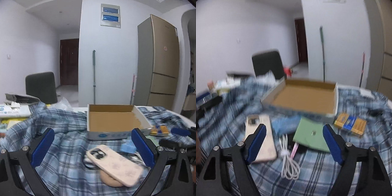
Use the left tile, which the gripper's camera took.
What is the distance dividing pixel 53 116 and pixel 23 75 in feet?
6.416

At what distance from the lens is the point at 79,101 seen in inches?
59.95

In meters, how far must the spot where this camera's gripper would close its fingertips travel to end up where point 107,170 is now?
0.124

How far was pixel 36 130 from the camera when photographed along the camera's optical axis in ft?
0.765

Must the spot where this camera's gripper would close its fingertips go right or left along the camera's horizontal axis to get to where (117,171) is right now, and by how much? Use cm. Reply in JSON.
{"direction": "right", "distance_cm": 5.3}

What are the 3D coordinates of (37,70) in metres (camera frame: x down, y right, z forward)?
(-0.755, -1.613, 2.032)

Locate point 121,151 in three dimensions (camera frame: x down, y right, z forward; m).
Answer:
(0.157, 0.073, 0.236)

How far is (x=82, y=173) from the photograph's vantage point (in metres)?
0.156

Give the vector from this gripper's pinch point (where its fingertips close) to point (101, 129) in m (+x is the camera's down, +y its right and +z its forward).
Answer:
(0.077, 0.020, 0.204)

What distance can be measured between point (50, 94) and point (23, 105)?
68.0 cm

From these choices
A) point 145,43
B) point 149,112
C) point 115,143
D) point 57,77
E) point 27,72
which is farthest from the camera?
point 57,77

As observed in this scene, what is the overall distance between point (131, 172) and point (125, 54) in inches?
58.55

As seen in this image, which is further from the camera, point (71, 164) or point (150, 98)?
point (150, 98)

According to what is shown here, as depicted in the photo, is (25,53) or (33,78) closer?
(33,78)

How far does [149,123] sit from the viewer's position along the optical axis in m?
0.314

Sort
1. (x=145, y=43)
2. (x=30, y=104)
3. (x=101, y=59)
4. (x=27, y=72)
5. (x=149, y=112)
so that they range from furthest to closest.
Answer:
(x=27, y=72) > (x=101, y=59) > (x=145, y=43) > (x=149, y=112) > (x=30, y=104)

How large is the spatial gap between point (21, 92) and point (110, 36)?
78.60 inches

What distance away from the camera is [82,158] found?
0.204 meters

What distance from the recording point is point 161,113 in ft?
1.301

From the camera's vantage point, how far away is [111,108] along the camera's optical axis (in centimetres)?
44.9

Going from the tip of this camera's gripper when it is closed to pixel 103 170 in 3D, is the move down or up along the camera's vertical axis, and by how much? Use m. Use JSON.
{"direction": "down", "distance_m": 0.120}

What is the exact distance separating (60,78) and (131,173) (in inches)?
170.55

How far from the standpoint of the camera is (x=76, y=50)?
3559mm

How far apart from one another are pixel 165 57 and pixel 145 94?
1.972ft

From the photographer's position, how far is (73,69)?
3828mm

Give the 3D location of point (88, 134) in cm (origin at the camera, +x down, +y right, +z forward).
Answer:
(11.3, -2.8, 27.0)

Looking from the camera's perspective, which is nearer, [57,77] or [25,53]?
[25,53]
